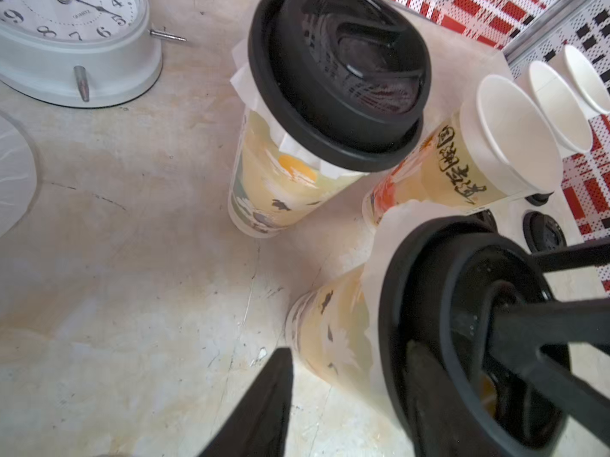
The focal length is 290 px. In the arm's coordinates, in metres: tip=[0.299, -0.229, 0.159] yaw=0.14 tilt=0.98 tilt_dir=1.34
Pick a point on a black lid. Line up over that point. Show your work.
Black lid: at (443, 281)
Spot straight below the gripper: (249, 344)
Gap right in the image ≈ 0.022 m
Gap up in the image ≈ 0.022 m
Image right, in the arm's axes = (cos(yaw), sin(yaw)) = (cos(0.14), sin(0.14)) = (0.990, 0.140)
Image up, in the arm's axes = (-sin(yaw), cos(yaw)) = (-0.140, 0.990)
Move = gap right · image right + gap up · image up = 0.022 · (0.990, 0.140) + 0.022 · (-0.140, 0.990) = (0.019, 0.025) m
Goal = tip + move = (0.299, -0.229) + (0.019, 0.025) = (0.318, -0.204) m
Length of the move = √(0.019² + 0.025²) = 0.031 m
Lined up before the move (within 0.02 m)? 0.031 ≥ 0.02, so no
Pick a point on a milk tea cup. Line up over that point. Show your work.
Milk tea cup: at (332, 326)
Spot straight below the gripper: (249, 344)
Gap right in the image ≈ 0.015 m
Gap up in the image ≈ 0.011 m
Image right, in the arm's axes = (cos(yaw), sin(yaw)) = (cos(0.14), sin(0.14)) = (0.990, 0.140)
Image up, in the arm's axes = (-sin(yaw), cos(yaw)) = (-0.140, 0.990)
Move = gap right · image right + gap up · image up = 0.015 · (0.990, 0.140) + 0.011 · (-0.140, 0.990) = (0.013, 0.013) m
Goal = tip + move = (0.299, -0.229) + (0.013, 0.013) = (0.312, -0.216) m
Length of the move = √(0.013² + 0.013²) = 0.018 m
Lined up before the move (within 0.02 m)? 0.018 < 0.02, so yes
